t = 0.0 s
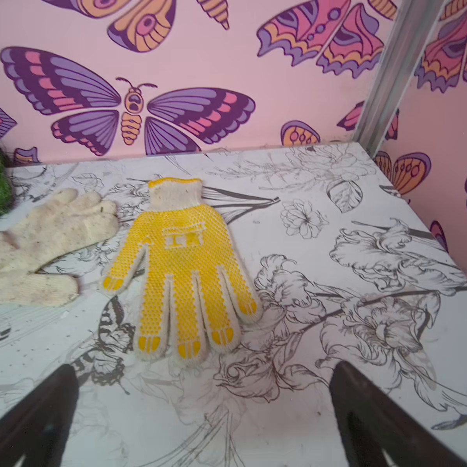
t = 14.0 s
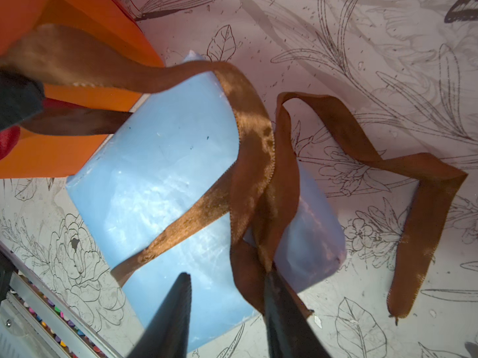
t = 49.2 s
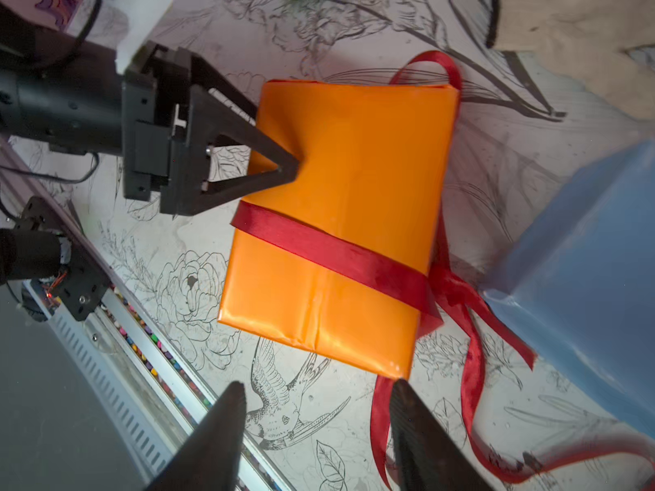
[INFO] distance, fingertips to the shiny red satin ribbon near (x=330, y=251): 97 mm
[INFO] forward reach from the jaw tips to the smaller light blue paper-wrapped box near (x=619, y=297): 73 mm
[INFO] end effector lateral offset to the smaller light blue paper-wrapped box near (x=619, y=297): right: 181 mm
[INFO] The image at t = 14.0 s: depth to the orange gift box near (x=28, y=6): 145 mm
